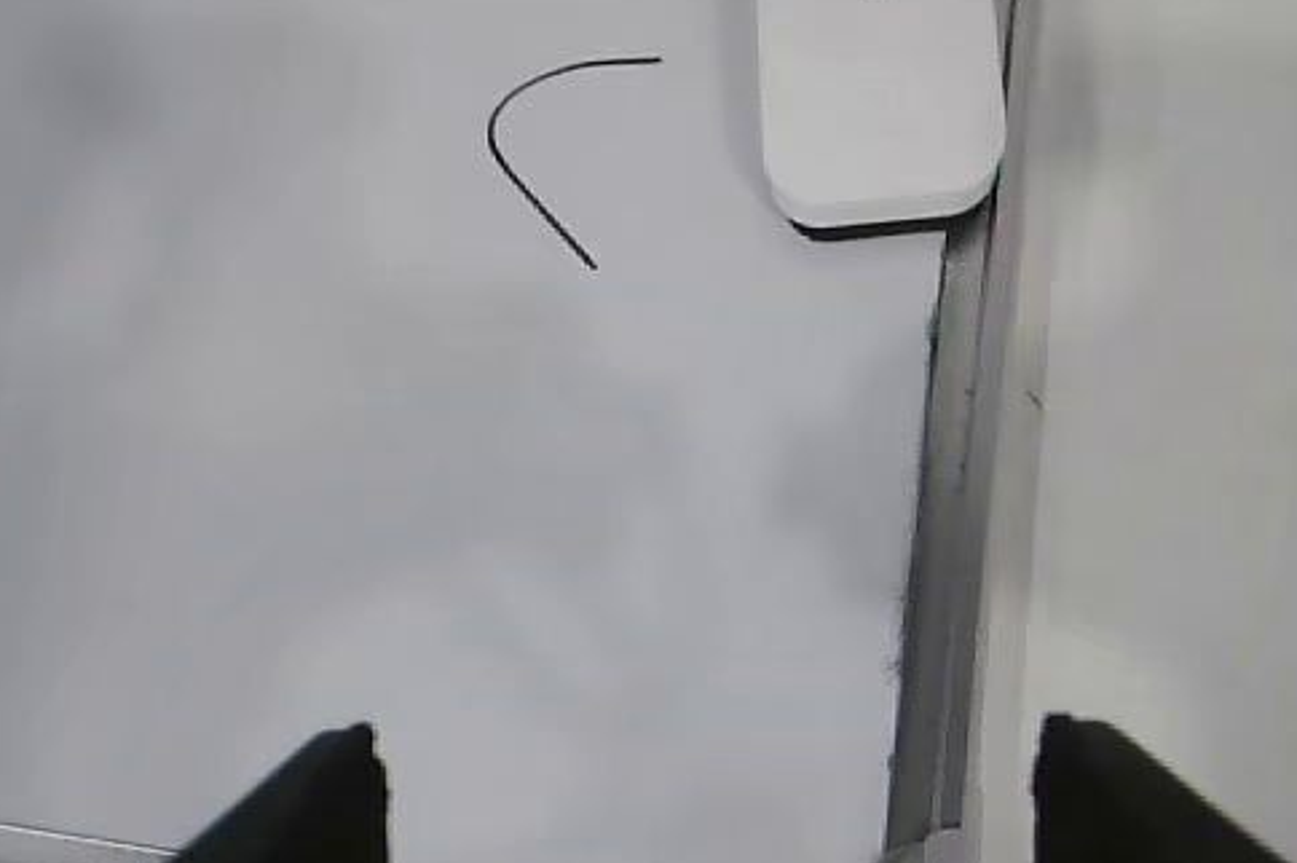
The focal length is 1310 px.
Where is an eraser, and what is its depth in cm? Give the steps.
Location: (882, 71)
Endpoints: (759, 84), (1000, 84)
Apparent span = 1000 - 759 = 241 px
Physical span ≈ 6.2 cm
Distance = focal length · physical span / apparent span = 1310 · 6.2 / 241 = 33.7 cm
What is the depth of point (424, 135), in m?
0.38
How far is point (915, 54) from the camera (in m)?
0.34
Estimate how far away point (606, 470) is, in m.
0.34
